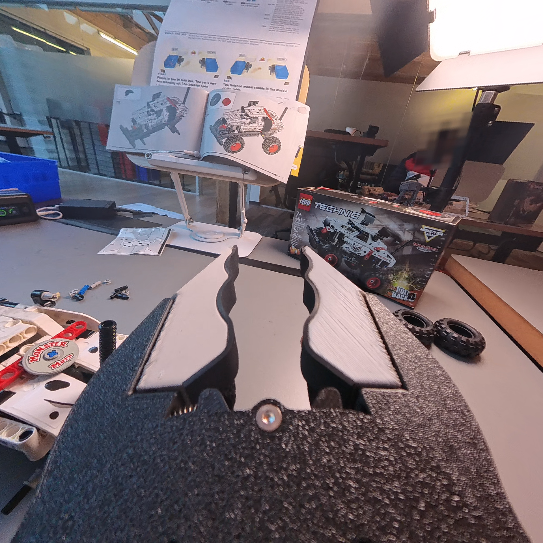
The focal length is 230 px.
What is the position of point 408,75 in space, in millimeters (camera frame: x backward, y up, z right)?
(-2920, 2507, 1753)

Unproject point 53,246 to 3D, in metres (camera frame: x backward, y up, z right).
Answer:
(-0.413, 0.045, -0.395)

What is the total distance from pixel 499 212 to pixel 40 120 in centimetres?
694.5

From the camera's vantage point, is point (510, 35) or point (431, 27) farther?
point (431, 27)

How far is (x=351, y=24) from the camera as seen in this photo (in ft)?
9.18

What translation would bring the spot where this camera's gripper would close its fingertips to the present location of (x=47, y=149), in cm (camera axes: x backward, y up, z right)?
(-442.2, 243.0, -450.6)

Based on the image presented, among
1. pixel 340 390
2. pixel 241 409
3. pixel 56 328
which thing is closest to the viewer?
pixel 340 390

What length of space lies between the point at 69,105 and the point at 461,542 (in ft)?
20.47

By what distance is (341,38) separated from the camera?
2875 millimetres

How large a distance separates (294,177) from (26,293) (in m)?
2.25

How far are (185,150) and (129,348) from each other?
0.44m

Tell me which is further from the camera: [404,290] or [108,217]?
[108,217]

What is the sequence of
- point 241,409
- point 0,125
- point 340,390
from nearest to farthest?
point 340,390 < point 241,409 < point 0,125

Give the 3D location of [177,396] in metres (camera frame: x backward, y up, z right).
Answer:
(-0.060, -0.033, -0.025)

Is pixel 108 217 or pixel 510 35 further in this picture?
pixel 108 217

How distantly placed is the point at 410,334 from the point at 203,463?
7.1 centimetres

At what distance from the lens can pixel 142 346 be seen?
72 mm

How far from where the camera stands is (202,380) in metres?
0.06

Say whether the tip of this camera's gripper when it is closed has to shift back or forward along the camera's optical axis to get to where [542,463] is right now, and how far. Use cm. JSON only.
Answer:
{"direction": "forward", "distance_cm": 3.6}

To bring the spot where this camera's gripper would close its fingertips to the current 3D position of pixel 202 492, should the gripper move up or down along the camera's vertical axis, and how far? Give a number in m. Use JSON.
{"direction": "down", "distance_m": 0.054}

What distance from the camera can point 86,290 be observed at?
12.44 inches

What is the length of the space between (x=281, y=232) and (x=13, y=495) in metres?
2.73

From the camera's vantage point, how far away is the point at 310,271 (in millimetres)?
109

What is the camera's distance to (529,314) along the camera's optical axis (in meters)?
0.33

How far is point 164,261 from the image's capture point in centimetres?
41.6

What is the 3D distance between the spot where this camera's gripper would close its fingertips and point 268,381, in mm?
143

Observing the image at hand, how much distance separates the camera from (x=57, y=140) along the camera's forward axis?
4.47 meters
